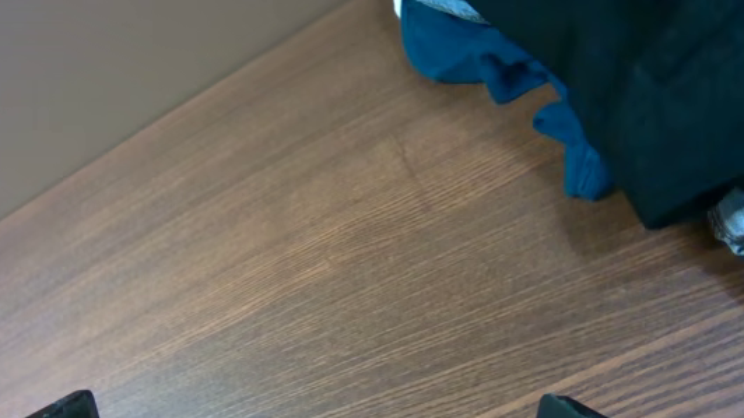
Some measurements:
Question: Is the black garment at (664, 62) most distant from the right or left edge of the photo?
Answer: left

Question: Does the black garment at (664, 62) come after or before the image centre in a right-to-left scan?
Answer: before

Question: If this photo were rotated 360 degrees, which side would the fabric at (743, 215) be on, right or left?
Answer: right

